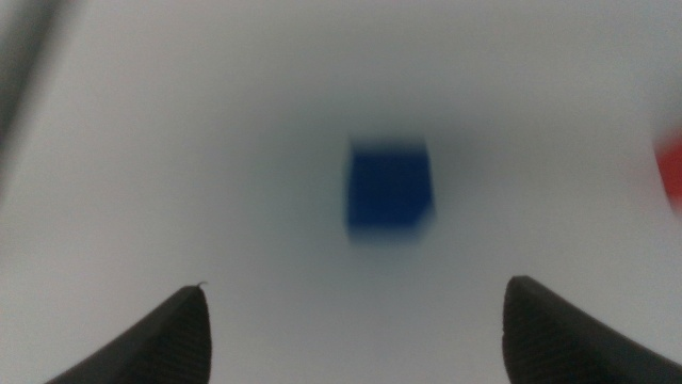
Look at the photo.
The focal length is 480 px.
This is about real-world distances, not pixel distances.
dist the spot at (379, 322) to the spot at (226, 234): 11.9 centimetres
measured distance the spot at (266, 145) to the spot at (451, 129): 14.3 centimetres
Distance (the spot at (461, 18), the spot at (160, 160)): 28.3 centimetres
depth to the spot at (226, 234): 33.1 centimetres
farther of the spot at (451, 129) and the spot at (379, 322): the spot at (451, 129)
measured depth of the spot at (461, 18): 43.0 centimetres
